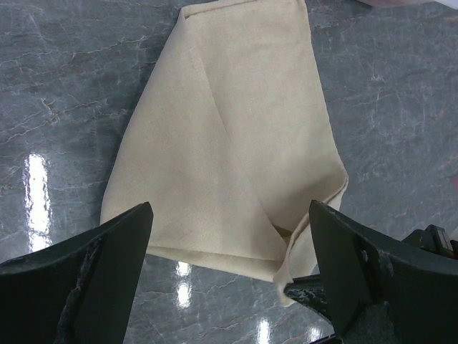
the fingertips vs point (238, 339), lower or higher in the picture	higher
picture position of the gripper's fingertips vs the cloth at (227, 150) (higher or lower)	lower
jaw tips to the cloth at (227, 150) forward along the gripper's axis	14.2 centimeters
